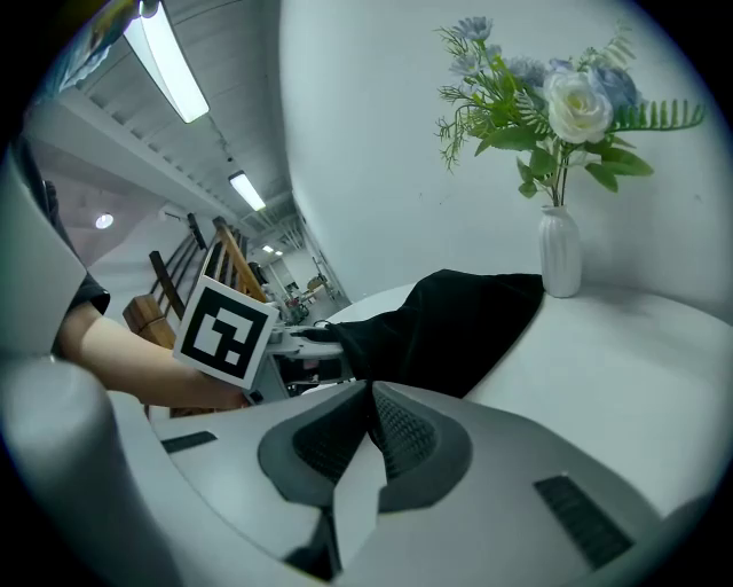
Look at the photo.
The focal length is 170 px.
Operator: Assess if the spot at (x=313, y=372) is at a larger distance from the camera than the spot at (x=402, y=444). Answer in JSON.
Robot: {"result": true}
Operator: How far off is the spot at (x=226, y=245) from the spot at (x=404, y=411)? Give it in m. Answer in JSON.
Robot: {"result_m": 3.29}
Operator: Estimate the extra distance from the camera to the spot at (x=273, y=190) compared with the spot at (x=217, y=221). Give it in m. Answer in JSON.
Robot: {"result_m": 0.59}
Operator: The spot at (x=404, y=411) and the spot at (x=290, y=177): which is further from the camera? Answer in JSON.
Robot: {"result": "spot at (x=290, y=177)"}
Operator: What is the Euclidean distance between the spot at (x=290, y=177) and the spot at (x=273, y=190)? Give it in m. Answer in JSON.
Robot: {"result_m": 0.86}
